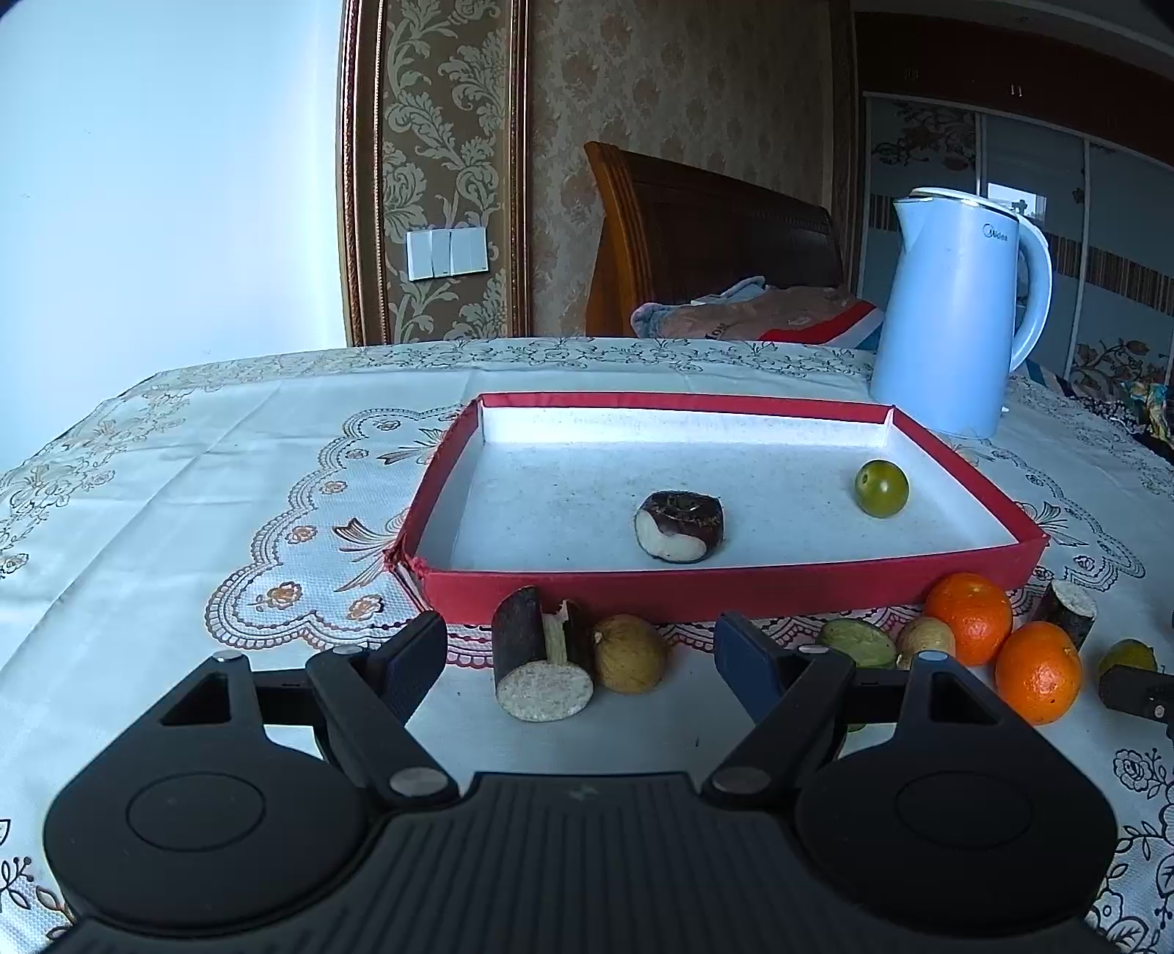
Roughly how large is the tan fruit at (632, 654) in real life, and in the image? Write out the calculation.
Real size ≈ 2.8 cm
Edges: (630, 614), (635, 694)
Apparent size = √((635 − 630)² + (694 − 614)²) = 80 px
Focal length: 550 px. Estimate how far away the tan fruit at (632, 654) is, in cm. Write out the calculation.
Distance = focal length × real size ÷ apparent size = 550 × 2.8 ÷ 80 = 19.2 cm
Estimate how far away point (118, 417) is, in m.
0.446
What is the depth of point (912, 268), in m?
0.425
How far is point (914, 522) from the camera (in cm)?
29.0
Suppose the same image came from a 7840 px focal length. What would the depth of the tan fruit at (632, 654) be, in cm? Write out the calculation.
Distance = focal length × real size ÷ apparent size = 7840 × 2.8 ÷ 80 = 274.4 cm
